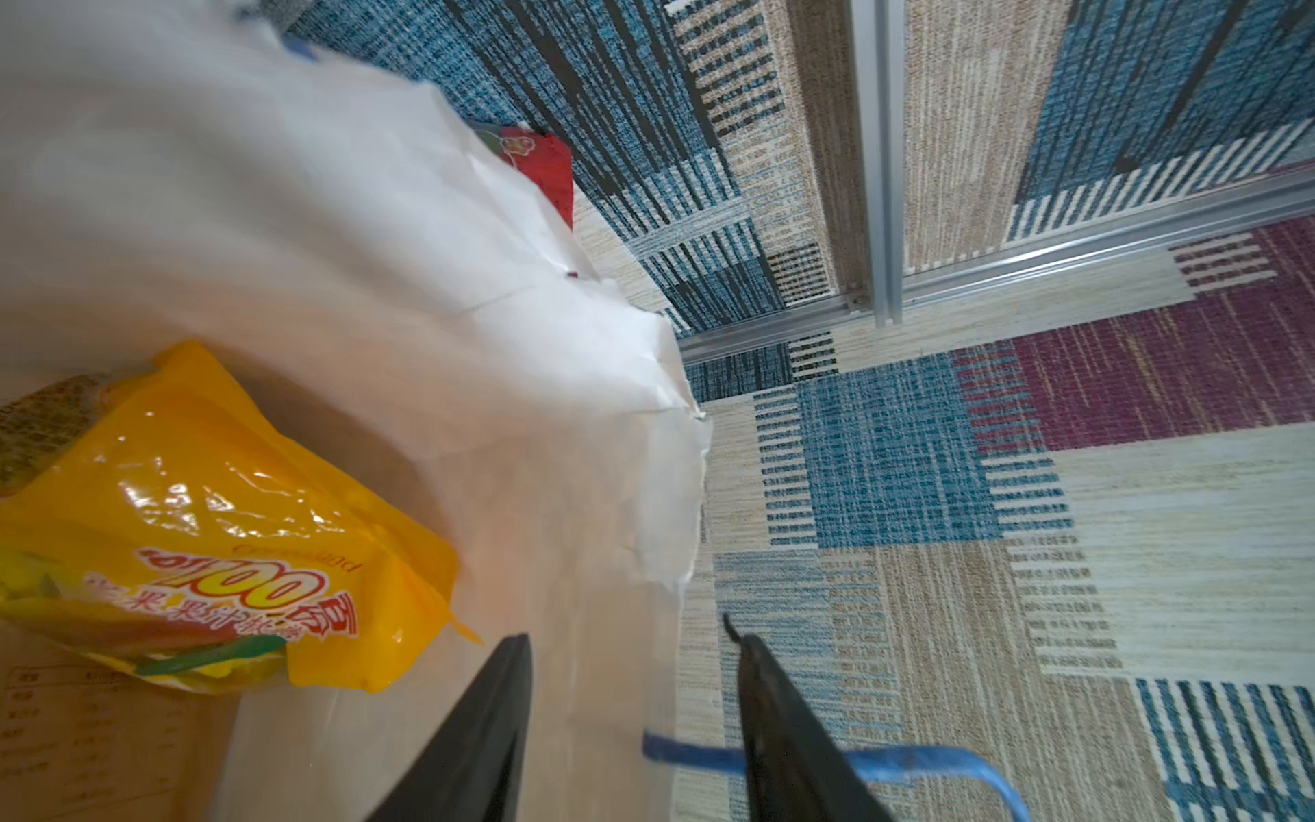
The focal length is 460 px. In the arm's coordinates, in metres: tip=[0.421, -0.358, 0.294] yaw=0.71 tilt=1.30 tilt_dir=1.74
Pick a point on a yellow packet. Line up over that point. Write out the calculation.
Yellow packet: at (213, 499)
Where the gripper would land: (160, 670)
Gap right in the image ≈ -0.038 m (measured parallel to the ground, though from here the point appears right of the landing spot)
Gap up in the image ≈ 0.039 m
Image right, in the arm's axes = (cos(yaw), sin(yaw)) = (cos(0.71), sin(0.71)) = (0.758, 0.652)
Image up, in the arm's axes = (-sin(yaw), cos(yaw)) = (-0.652, 0.758)
Move = gap right × image right + gap up × image up = -0.038 × (0.758, 0.652) + 0.039 × (-0.652, 0.758) = (-0.054, 0.005) m
New position = tip + move = (0.421, -0.358) + (-0.054, 0.005) = (0.367, -0.353) m
Distance to move = √((-0.054)² + 0.005²) = 0.054 m
Lined up already (within 0.02 m)? 0.054 ≥ 0.02, so no
